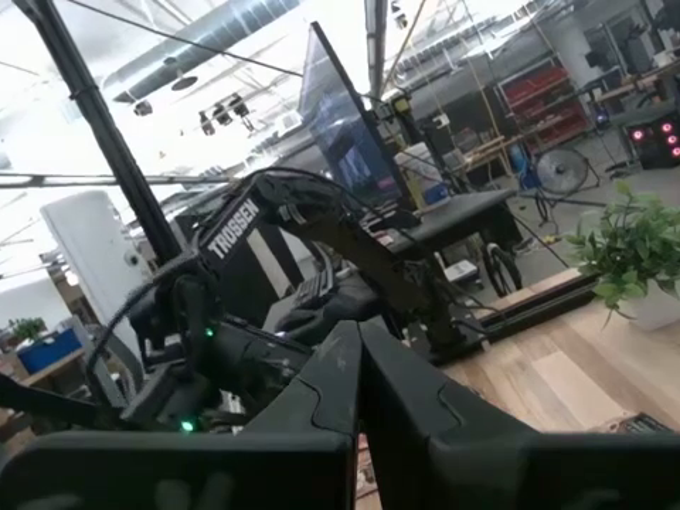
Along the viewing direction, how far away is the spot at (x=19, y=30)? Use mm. 2721
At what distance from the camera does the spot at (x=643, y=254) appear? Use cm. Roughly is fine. 55
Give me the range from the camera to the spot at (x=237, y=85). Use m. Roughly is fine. 4.33
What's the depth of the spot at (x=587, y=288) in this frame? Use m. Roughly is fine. 0.75
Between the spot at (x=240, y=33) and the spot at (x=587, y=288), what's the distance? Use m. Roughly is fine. 3.34
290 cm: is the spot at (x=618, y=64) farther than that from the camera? yep
